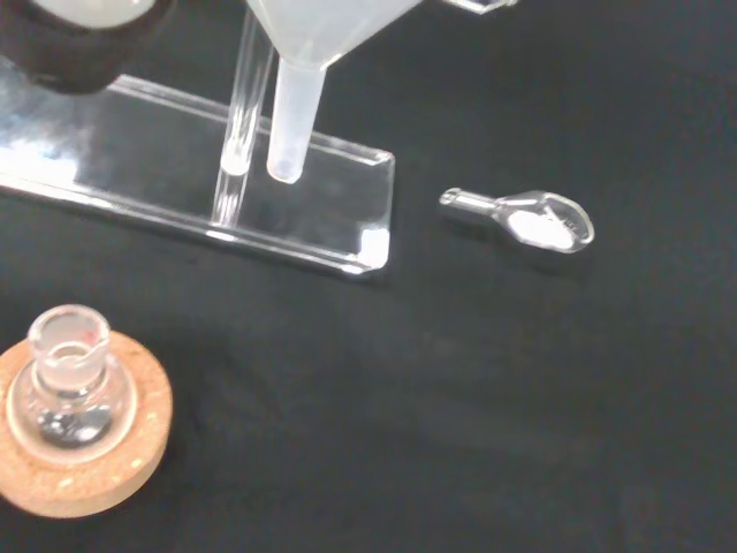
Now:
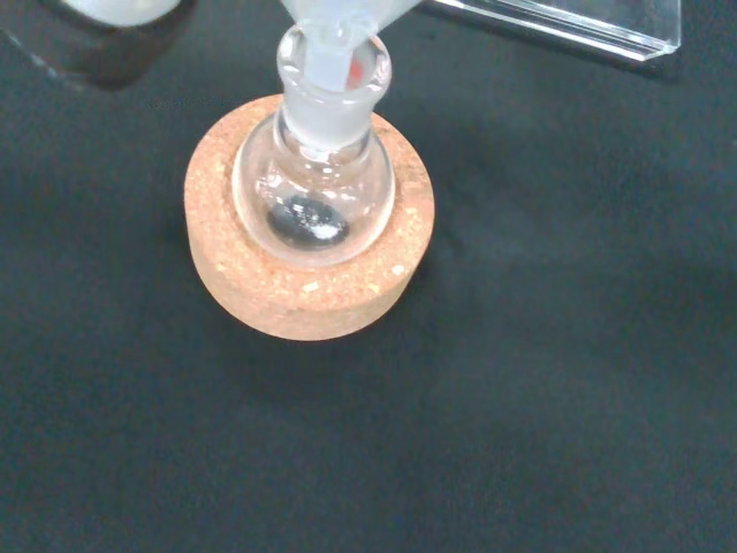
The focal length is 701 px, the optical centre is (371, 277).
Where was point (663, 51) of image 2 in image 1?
[374, 266]
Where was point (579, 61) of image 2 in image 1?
[312, 276]
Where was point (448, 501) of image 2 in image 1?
out of view
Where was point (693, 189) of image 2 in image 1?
[390, 372]
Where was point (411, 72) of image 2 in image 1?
[178, 291]
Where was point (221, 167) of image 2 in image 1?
[2, 391]
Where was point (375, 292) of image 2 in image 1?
[117, 482]
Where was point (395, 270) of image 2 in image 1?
[134, 463]
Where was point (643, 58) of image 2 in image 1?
[359, 272]
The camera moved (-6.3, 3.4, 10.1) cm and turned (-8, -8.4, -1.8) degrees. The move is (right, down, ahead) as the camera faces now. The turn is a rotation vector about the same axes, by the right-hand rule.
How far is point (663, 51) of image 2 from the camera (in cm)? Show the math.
Match in image 1: (374, 266)
Lens distortion: small
Without the rotation = (374, 266) rotated by (8, 8.4, 1.8) degrees = (480, 168)
Shift in x = 480 - 663 = -183 px
Pixels from centre = 480 - 371 = 109 px
Depth = (focal length * move right - pixels from centre * move ahead) / shift = (701 * (-6.3) - 109 * 10.1) / (-183) = (-4416.3 - 1100.9) / (-183) = -5517.2 / (-183) = 30.1 cm
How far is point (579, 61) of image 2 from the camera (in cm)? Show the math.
Match in image 1: (312, 276)
Lens distortion: small
Without the rotation = (312, 276) rotated by (8, 8.4, 1.8) degrees = (417, 177)
Shift in x = 417 - 579 = -162 px
Pixels from centre = 417 - 371 = 46 px
Depth = (focal length * move right - pixels from centre * move ahead) / shift = (701 * (-6.3) - 46 * 10.1) / (-162) = (-4416.3 - 464.6) / (-162) = -4880.9 / (-162) = 30.1 cm
